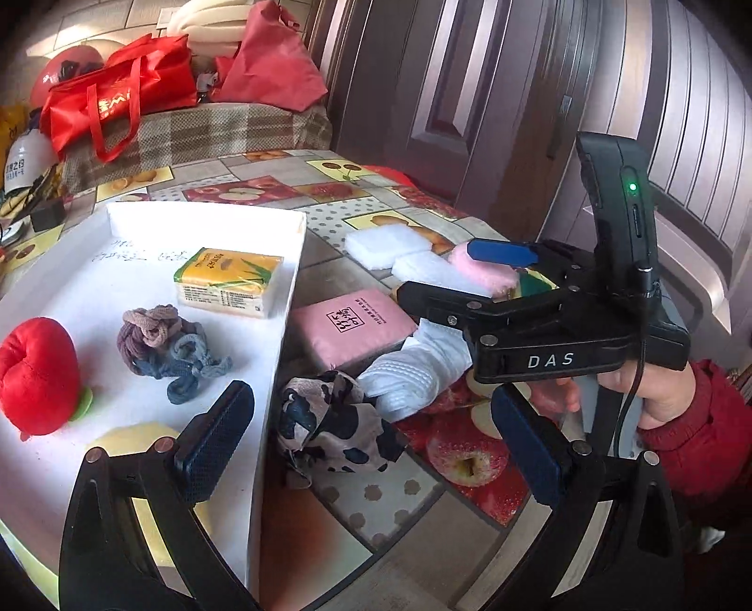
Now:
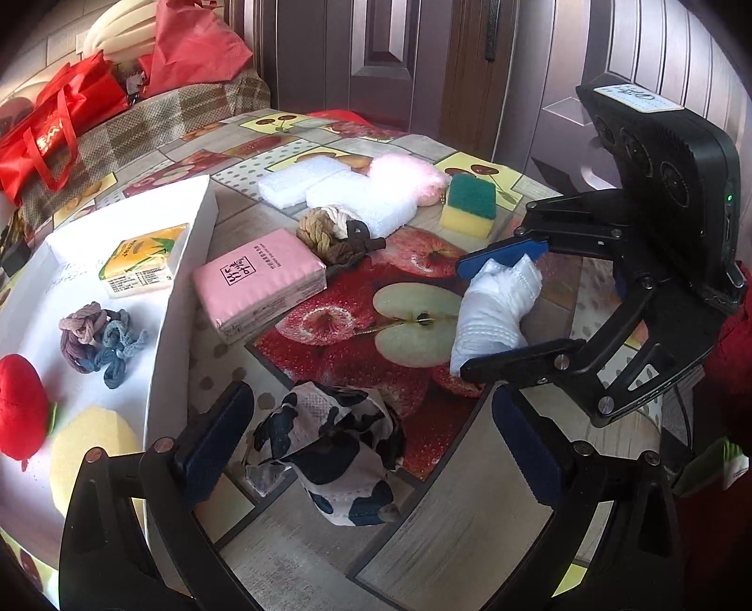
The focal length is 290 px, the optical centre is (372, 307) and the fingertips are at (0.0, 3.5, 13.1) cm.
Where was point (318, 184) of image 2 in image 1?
[407, 256]
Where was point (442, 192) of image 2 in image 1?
[511, 291]
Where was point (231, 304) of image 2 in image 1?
[345, 350]
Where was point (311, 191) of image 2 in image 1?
[401, 261]
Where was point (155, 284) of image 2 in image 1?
[239, 309]
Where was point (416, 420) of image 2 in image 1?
[501, 480]
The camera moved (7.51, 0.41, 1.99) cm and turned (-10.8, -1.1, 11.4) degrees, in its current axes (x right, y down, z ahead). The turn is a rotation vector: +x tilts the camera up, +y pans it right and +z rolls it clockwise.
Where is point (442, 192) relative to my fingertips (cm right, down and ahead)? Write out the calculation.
Match in image 1: (511, 291)
Lens distortion: too large to triangulate
Estimated depth ≈ 23.6 cm
Right of the camera ≈ 6.1 cm
Down from the camera ≈ -10.2 cm
Offset = (right, down, depth) − fingertips = (6.1, -10.2, 23.6) − (0.0, 3.5, 13.1) = (6.1, -13.7, 10.5) cm
Between the fingers? no
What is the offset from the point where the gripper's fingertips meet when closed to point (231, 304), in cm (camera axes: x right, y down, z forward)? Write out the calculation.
Match in image 1: (345, 350)
Lens distortion: too large to triangulate
Estimated depth ≈ 14.0 cm
Right of the camera ≈ -7.4 cm
Down from the camera ≈ -0.2 cm
Offset = (right, down, depth) − fingertips = (-7.4, -0.2, 14.0) − (0.0, 3.5, 13.1) = (-7.4, -3.7, 0.9) cm
Between the fingers? no
